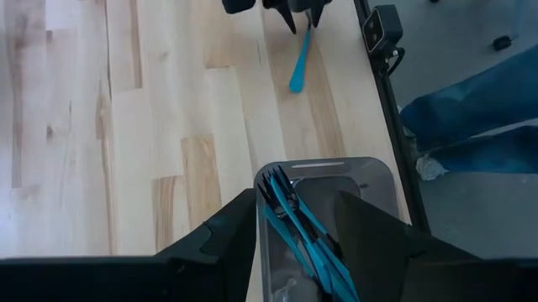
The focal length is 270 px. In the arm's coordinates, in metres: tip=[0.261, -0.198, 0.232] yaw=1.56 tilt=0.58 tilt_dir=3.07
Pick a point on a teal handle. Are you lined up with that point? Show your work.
Teal handle: at (298, 76)
Where the gripper would land: (274, 212)
Offset right in the image ≈ 0.036 m
Offset up in the image ≈ 0.183 m
Image right, in the arm's axes = (cos(yaw), sin(yaw)) = (cos(1.56), sin(1.56)) = (0.011, 1.000)
Image up, in the arm's axes = (-sin(yaw), cos(yaw)) = (-1.000, 0.011)
Move = offset right × image right + offset up × image up = 0.036 × (0.011, 1.000) + 0.183 × (-1.000, 0.011) = (-0.183, 0.038) m
Goal = tip + move = (0.261, -0.198) + (-0.183, 0.038) = (0.078, -0.160) m
Distance to move = √((-0.183)² + 0.038²) = 0.187 m
Lined up (within 0.02 m)? 0.187 ≥ 0.02, so no
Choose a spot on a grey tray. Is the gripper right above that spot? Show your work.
Grey tray: at (359, 175)
Where the gripper would land: (274, 212)
Offset right in the image ≈ 0.112 m
Offset up in the image ≈ 0.046 m
Image right, in the arm's axes = (cos(yaw), sin(yaw)) = (cos(1.56), sin(1.56)) = (0.011, 1.000)
Image up, in the arm's axes = (-sin(yaw), cos(yaw)) = (-1.000, 0.011)
Move = offset right × image right + offset up × image up = 0.112 × (0.011, 1.000) + 0.046 × (-1.000, 0.011) = (-0.045, 0.113) m
Goal = tip + move = (0.261, -0.198) + (-0.045, 0.113) = (0.216, -0.085) m
Distance to move = √((-0.045)² + 0.113²) = 0.122 m
Lined up (within 0.02 m)? 0.122 ≥ 0.02, so no
